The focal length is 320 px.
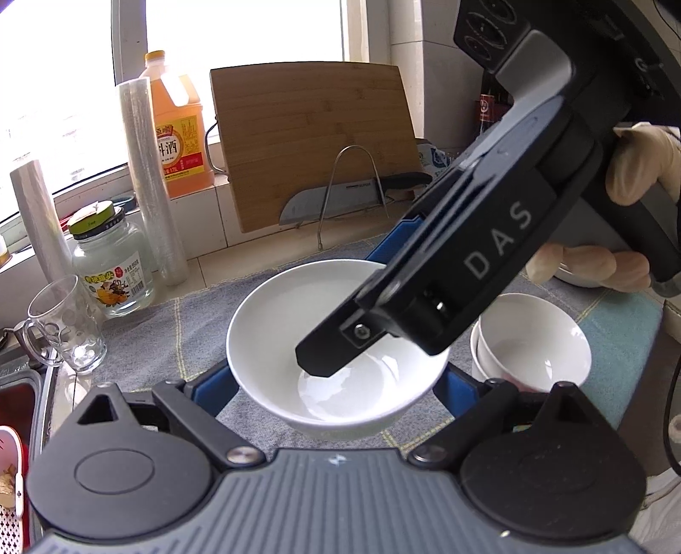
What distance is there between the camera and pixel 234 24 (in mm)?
454

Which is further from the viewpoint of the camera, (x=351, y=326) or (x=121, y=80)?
(x=121, y=80)

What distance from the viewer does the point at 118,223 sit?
1.099 feet

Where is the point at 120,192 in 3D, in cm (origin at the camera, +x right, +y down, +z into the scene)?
(-40.4, -17.2, 47.1)

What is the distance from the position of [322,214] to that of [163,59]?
1.227 feet

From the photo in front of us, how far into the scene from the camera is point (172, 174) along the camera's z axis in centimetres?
41.8

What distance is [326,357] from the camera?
111 millimetres

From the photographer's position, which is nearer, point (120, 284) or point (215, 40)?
point (120, 284)

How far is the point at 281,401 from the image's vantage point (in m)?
0.144

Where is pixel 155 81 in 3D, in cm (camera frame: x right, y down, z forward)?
(-27.5, -30.7, 34.6)

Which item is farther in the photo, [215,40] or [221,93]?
[215,40]

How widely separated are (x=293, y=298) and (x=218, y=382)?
0.080 metres

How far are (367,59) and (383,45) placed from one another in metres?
0.059

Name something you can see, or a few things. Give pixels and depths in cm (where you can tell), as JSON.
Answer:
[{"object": "glass jar", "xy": [111, 269]}, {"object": "glass mug", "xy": [64, 328]}, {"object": "wooden cutting board", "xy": [311, 141], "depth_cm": 44.9}, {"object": "orange bottle", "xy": [179, 141], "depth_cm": 40.0}, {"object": "grey checked mat", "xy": [187, 333], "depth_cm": 33.9}, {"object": "wire stand", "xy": [325, 201]}]

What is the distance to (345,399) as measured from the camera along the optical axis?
0.163 m

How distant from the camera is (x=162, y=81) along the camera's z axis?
353 millimetres

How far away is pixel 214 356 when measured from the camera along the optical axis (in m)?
0.305

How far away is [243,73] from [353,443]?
1.587ft
